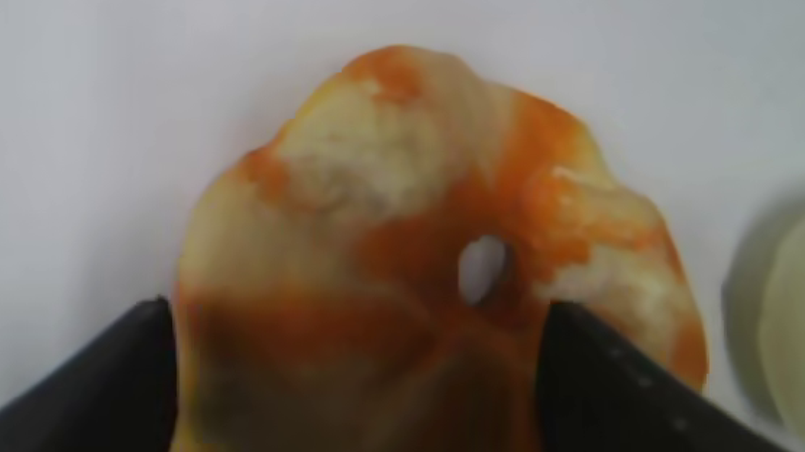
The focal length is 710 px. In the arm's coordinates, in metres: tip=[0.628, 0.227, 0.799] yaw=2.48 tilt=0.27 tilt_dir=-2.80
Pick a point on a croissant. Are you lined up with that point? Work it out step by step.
Croissant: at (430, 277)
Spot straight below the gripper: (359, 360)
Offset right in the image ≈ 0.012 m
Offset up in the image ≈ 0.013 m
Image right, in the arm's axes = (cos(yaw), sin(yaw)) = (cos(2.48), sin(2.48)) = (-0.789, 0.614)
Image up, in the arm's axes = (-sin(yaw), cos(yaw)) = (-0.614, -0.789)
Move = offset right × image right + offset up × image up = 0.012 × (-0.789, 0.614) + 0.013 × (-0.614, -0.789) = (-0.017, -0.003) m
Target = tip + move = (0.628, 0.227) + (-0.017, -0.003) = (0.611, 0.224) m
Distance to move = √((-0.017)² + (-0.003)²) = 0.017 m
Lined up (within 0.02 m)? 0.017 < 0.02, so yes
